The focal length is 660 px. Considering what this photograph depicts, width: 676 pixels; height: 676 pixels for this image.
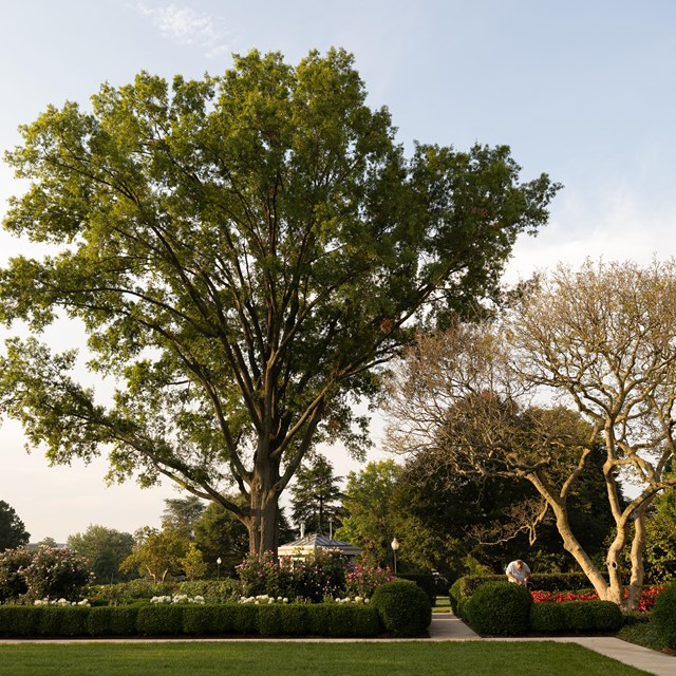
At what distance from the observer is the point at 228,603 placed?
48.3 ft

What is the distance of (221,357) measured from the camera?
70.4 ft

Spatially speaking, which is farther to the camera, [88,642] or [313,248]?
[313,248]

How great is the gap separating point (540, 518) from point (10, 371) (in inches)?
616

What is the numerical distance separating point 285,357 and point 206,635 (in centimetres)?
887

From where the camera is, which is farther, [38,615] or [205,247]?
[205,247]

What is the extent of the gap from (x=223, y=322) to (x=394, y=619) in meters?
9.63

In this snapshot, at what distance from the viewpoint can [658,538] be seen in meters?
23.7

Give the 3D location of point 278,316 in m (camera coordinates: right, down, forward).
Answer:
(-1.75, -0.63, 19.41)

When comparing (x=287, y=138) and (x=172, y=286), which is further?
(x=172, y=286)

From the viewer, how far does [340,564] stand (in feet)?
59.1

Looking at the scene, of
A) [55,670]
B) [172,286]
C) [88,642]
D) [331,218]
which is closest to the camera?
[55,670]

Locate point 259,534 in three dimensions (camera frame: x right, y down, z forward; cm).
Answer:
(-226, 565, 1900)

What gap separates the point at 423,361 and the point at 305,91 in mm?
7903

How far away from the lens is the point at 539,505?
23.4 m

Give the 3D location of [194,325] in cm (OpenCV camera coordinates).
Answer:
(-436, -37, 2017)

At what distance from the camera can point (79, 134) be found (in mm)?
17266

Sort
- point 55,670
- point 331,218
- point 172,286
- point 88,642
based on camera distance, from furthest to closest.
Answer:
point 172,286 > point 331,218 > point 88,642 > point 55,670

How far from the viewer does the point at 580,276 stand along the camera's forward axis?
15023 millimetres

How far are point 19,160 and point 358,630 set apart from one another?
14.7 m

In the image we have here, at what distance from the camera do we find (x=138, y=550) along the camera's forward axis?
166ft

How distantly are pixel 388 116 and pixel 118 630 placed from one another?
14788mm

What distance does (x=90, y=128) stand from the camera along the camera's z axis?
683 inches
